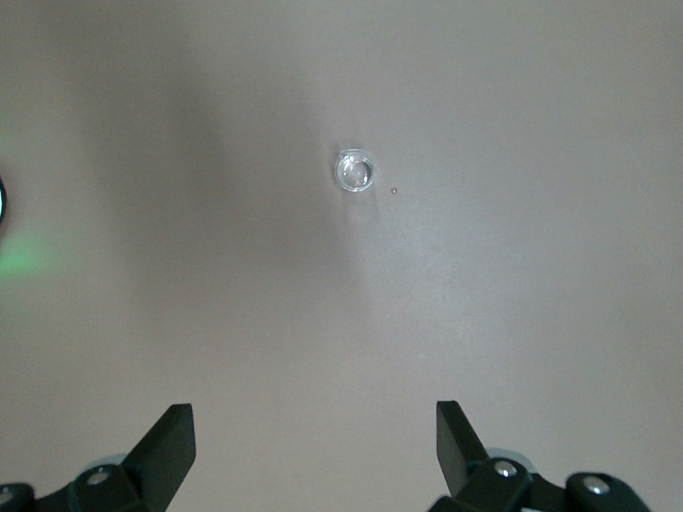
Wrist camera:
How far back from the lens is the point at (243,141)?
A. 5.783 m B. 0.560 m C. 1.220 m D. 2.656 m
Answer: B.
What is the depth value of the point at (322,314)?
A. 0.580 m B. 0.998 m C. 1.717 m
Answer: A.
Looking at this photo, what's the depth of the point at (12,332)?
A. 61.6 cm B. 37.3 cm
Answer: A.
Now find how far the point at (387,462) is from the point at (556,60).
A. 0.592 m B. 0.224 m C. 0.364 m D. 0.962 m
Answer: A.
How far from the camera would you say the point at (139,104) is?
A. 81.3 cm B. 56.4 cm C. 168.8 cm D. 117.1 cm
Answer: B.
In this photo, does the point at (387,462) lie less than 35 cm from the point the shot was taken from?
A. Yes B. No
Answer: B.
